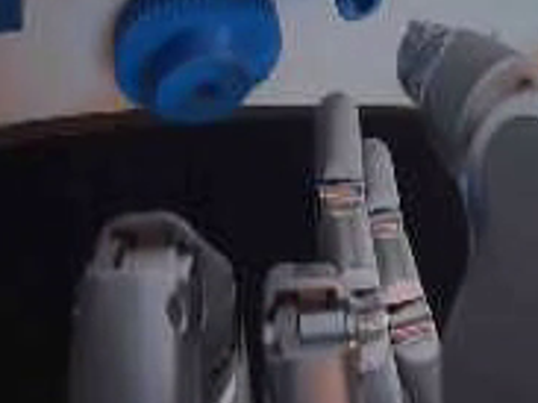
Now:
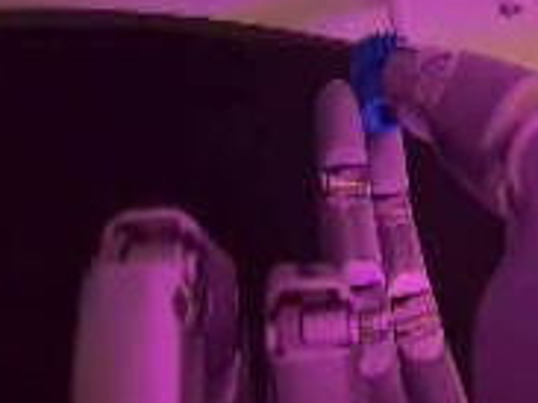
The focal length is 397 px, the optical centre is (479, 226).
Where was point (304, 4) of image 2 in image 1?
[387, 90]
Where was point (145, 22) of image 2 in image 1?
[293, 114]
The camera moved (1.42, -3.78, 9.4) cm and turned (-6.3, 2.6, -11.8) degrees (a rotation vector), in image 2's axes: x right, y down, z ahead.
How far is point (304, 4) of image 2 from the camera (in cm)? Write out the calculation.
Match in image 1: (387, 90)
Lens distortion: too large to triangulate
Depth ~ 12.8 cm
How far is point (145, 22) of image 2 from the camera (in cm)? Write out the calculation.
Match in image 1: (293, 114)
Lens distortion: too large to triangulate
Depth ~ 10.0 cm
